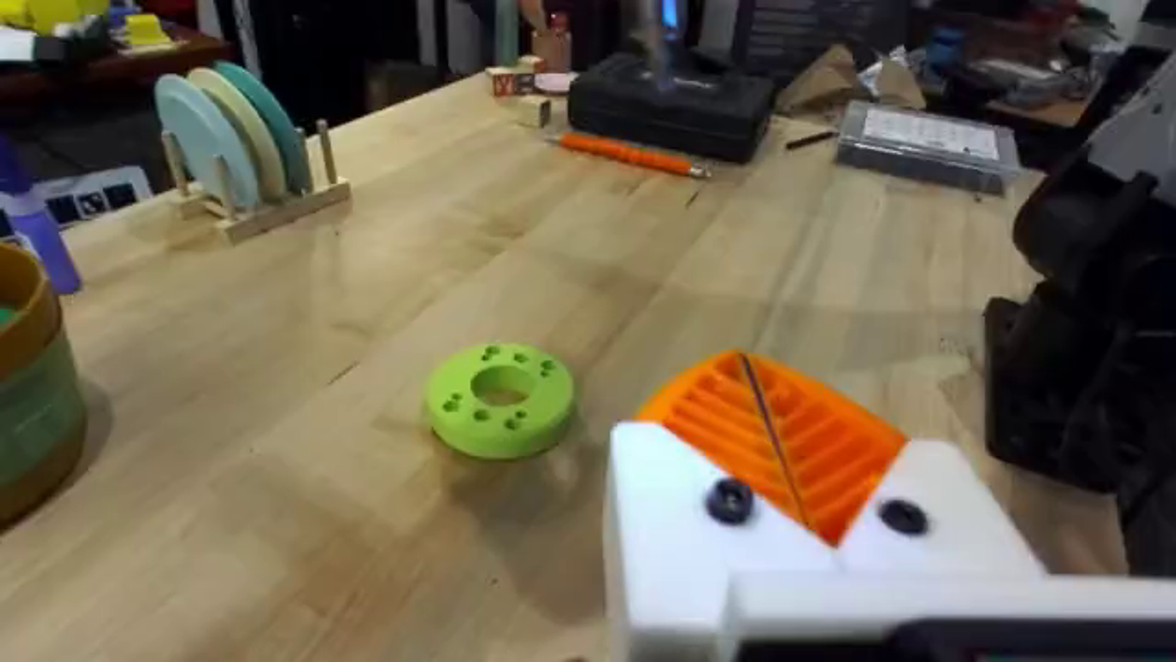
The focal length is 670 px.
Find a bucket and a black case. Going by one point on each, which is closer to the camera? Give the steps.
Bucket: at (43, 405), depth ~ 31.8 cm
Black case: at (704, 118), depth ~ 76.9 cm
Compare the depths: 31.8 < 76.9
Closer: bucket
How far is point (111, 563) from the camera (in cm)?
31.2
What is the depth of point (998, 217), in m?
0.710
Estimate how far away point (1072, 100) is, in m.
1.328
